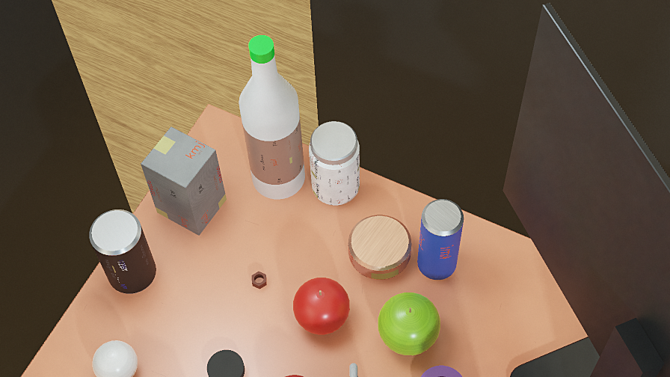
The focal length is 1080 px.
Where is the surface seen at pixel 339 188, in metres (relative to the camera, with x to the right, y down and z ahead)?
(0.006, -0.001, 1.470)

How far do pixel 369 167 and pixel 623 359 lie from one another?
116.5cm

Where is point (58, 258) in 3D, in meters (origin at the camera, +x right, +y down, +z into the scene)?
(-0.499, 0.126, 1.950)

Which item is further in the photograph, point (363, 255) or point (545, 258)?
point (363, 255)

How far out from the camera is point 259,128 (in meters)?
1.372

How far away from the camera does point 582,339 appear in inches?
54.90

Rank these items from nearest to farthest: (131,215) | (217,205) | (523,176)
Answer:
(523,176) → (131,215) → (217,205)

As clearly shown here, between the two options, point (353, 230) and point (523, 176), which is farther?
point (353, 230)

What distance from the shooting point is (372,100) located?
2.034 metres

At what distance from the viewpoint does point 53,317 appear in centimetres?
202.3

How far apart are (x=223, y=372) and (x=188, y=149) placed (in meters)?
0.293

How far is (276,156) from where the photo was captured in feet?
4.685

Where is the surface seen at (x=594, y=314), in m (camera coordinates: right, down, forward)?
(0.295, 0.143, 1.230)

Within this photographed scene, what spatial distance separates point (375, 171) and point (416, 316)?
0.918m

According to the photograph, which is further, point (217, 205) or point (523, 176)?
point (217, 205)

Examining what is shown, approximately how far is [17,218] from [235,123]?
43.4 centimetres

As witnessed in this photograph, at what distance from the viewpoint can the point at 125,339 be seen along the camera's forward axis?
1421 mm

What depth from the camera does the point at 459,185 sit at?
2.130 meters

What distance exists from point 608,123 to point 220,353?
24.22 inches

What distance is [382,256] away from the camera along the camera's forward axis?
1.435 metres

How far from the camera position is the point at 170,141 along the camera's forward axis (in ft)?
4.663

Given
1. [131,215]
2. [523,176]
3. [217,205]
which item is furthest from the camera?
[217,205]

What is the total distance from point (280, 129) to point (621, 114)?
1.661 feet
